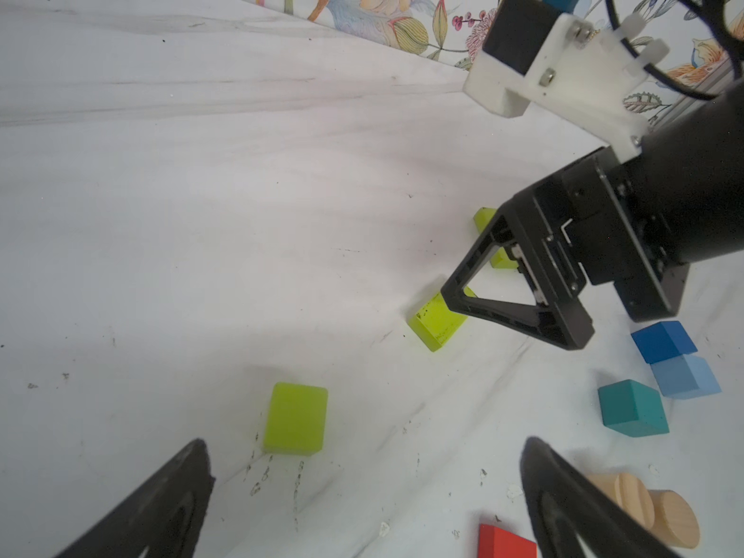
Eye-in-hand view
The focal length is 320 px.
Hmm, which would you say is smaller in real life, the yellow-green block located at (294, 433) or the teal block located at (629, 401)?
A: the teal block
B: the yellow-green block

B

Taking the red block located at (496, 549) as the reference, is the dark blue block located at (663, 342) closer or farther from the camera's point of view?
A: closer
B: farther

B

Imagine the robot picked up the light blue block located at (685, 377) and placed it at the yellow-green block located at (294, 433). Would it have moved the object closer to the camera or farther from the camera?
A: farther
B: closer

B

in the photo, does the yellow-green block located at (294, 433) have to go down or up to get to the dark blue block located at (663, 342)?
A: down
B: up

B

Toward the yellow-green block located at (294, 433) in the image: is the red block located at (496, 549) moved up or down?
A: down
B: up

B

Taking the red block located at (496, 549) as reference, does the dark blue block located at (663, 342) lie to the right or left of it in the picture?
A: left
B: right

B

